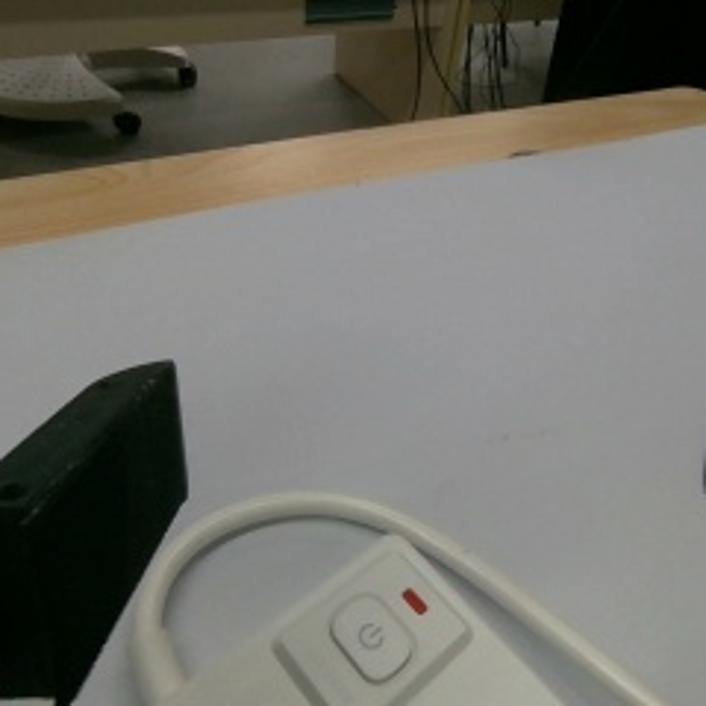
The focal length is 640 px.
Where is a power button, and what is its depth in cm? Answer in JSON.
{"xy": [372, 639], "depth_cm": 14.1}
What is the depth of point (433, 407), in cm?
22.9
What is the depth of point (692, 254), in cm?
32.4
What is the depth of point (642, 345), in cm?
26.6
